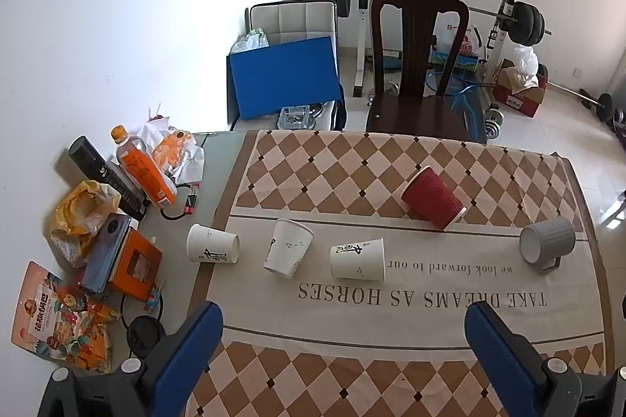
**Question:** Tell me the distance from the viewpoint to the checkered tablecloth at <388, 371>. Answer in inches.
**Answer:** Close to 17.0 in.

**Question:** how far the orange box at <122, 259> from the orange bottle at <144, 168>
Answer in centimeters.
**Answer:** That's roughly 18.9 cm.

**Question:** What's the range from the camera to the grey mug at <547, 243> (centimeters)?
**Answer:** Looks like 45.6 cm.

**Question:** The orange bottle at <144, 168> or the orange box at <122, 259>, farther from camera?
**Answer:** The orange bottle is further away.

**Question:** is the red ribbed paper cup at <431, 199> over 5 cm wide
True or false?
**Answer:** True

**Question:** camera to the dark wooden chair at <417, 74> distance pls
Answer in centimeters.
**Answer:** That's 120.1 cm.

